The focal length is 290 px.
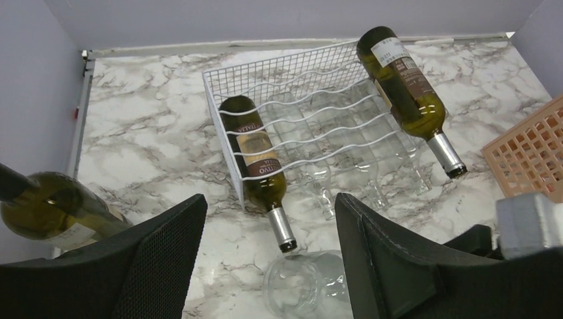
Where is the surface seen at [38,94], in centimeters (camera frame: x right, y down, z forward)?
(-43.7, -12.2, 50.5)

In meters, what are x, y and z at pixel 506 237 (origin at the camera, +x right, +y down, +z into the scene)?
(0.129, 0.043, 0.165)

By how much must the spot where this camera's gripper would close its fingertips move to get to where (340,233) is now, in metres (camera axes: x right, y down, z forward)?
(0.034, 0.015, -0.010)

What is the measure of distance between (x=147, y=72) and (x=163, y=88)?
0.059 meters

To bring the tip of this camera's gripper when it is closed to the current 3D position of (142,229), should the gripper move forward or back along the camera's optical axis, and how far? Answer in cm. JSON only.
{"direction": "back", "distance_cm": 5.4}

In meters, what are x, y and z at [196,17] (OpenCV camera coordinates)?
(-0.196, -0.326, 0.641)

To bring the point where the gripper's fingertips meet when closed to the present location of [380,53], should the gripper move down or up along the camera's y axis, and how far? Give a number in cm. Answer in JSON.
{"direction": "up", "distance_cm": 20.6}

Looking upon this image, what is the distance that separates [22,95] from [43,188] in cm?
29.1

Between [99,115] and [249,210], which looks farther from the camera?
[99,115]

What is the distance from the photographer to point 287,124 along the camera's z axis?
0.611 meters

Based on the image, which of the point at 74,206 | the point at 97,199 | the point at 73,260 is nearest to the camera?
the point at 73,260

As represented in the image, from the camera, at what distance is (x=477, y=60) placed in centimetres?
77.0

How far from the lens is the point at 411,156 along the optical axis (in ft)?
1.991

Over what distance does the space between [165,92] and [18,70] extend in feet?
0.771

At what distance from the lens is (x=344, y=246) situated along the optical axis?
0.130 metres

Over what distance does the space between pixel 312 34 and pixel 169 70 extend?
0.365 meters

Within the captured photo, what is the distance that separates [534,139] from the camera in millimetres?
520

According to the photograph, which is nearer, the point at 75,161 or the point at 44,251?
the point at 44,251

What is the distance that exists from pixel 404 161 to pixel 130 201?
1.761 feet

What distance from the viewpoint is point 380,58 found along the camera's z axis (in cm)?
48.8

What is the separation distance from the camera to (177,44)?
0.687m

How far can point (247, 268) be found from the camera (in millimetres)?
475

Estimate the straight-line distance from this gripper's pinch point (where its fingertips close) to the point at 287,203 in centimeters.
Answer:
38.8

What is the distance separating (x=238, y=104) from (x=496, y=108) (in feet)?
2.060

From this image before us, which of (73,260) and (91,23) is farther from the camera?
(91,23)

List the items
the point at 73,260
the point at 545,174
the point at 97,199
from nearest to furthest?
the point at 73,260 < the point at 97,199 < the point at 545,174

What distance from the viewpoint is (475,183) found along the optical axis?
0.594 meters
